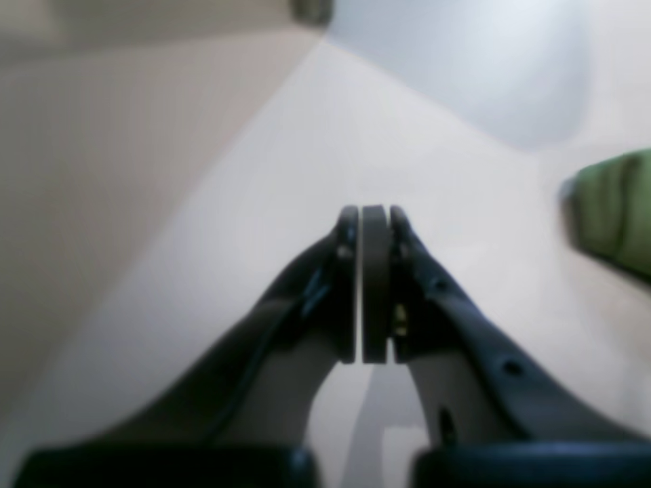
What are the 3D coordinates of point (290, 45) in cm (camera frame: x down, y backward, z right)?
(-13.0, -24.6, -2.2)

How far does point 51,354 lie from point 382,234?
0.598 ft

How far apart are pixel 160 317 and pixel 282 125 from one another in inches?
4.98

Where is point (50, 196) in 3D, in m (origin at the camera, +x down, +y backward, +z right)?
(-0.026, -0.223, -0.151)

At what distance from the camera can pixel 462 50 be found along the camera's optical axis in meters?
0.236

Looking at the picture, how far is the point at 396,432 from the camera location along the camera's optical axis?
166mm

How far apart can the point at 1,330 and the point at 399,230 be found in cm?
20.9

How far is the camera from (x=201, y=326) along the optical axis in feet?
0.632

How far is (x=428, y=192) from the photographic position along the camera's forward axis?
0.205m

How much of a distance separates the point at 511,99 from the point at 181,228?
0.695ft

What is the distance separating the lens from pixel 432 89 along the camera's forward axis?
22.8 cm

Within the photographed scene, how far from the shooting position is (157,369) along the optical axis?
7.40 inches

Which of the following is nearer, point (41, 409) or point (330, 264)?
point (330, 264)

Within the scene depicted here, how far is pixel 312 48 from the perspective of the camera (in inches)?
9.63

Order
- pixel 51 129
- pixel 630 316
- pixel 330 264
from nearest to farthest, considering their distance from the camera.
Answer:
pixel 330 264 < pixel 630 316 < pixel 51 129

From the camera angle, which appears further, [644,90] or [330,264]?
[644,90]

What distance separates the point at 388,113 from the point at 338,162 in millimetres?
46

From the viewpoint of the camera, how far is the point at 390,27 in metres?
0.247

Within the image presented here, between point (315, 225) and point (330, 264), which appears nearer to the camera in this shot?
point (330, 264)

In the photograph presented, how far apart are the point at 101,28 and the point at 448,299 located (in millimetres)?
294

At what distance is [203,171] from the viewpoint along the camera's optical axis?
0.729ft

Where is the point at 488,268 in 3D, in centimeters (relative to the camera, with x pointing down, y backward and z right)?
(1.3, -18.7, 8.7)

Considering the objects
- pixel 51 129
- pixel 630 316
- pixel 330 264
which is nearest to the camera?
pixel 330 264
